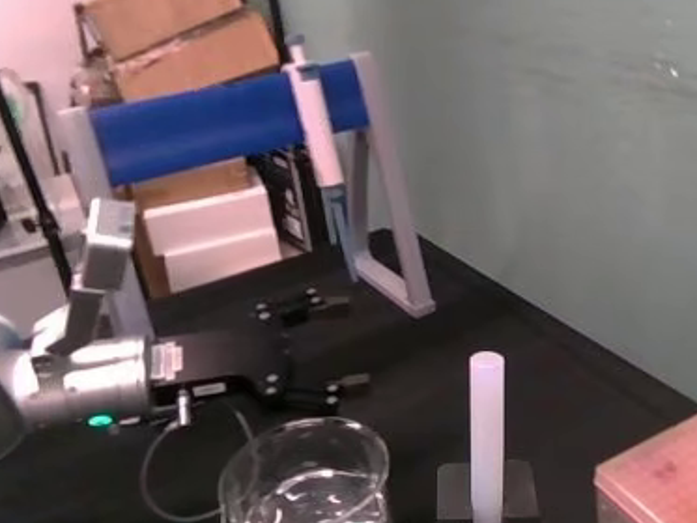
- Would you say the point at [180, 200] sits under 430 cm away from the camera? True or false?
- true
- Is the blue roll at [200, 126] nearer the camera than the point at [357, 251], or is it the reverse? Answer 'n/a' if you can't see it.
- the blue roll at [200, 126]
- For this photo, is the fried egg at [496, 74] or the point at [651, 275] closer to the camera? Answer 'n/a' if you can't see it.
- n/a
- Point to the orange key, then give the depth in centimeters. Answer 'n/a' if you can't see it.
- n/a
